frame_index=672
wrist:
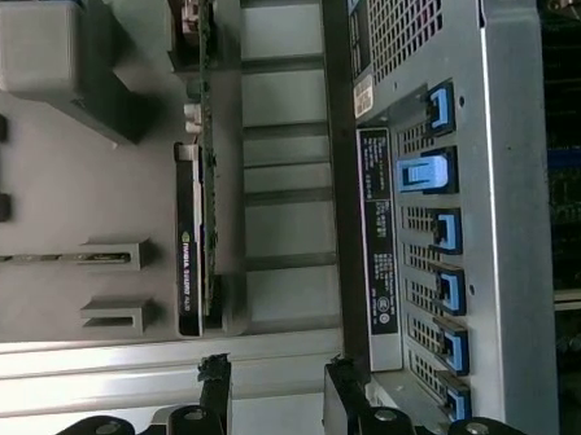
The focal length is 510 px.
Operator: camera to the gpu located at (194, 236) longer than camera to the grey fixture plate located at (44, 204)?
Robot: Nope.
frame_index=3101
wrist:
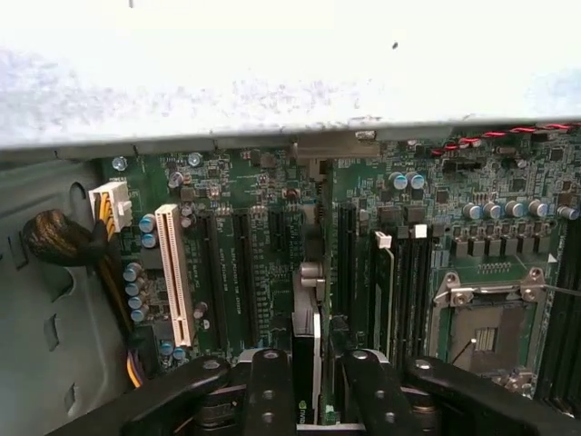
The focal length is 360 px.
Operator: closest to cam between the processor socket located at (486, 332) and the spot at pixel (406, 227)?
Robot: spot at pixel (406, 227)
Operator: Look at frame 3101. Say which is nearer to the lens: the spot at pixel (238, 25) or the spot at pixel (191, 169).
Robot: spot at pixel (238, 25)
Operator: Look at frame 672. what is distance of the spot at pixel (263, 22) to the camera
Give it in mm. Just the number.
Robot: 308
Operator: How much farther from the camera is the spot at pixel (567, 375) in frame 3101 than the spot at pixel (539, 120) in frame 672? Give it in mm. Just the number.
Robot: 100
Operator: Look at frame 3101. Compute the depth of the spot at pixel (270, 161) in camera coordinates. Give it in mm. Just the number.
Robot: 199
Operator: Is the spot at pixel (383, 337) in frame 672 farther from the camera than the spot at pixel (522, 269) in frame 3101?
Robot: Yep.
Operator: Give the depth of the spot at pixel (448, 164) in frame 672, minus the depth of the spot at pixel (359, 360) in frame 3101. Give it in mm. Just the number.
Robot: 71
